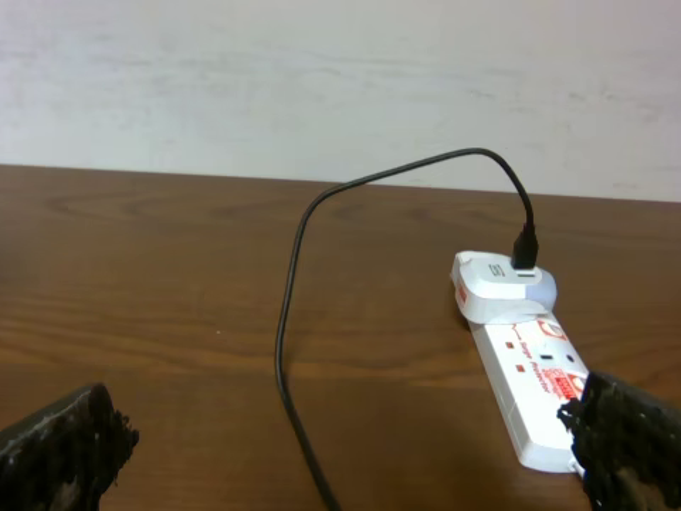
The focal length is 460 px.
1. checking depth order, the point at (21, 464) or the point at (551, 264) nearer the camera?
the point at (21, 464)
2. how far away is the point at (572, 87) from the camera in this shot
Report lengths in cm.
approx. 56.1 centimeters
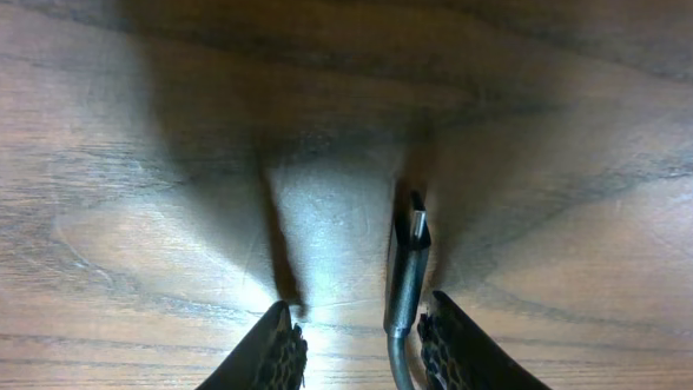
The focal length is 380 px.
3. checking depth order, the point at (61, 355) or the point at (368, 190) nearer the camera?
the point at (368, 190)
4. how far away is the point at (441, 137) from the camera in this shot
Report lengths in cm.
approx. 7.0 centimeters
